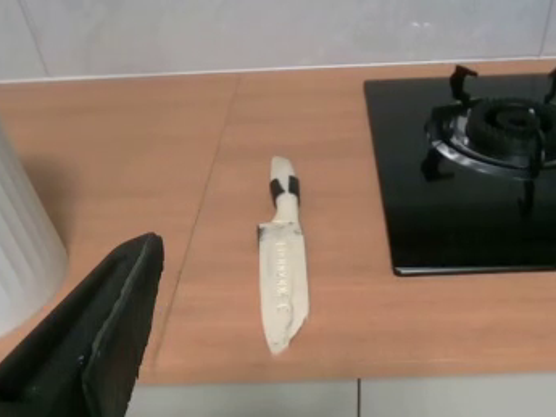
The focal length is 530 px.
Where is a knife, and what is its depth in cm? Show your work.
Location: (282, 242)
Edges: (259, 256), (304, 253)
Apparent size = √((304 - 259)² + (256 - 253)²) = 45 px
Real size ≈ 4.1 cm
Depth = focal length · real size / apparent size = 530 · 4.1 / 45 = 48.3 cm
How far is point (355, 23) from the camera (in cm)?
82.4
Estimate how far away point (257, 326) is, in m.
0.435
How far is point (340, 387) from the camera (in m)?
0.476
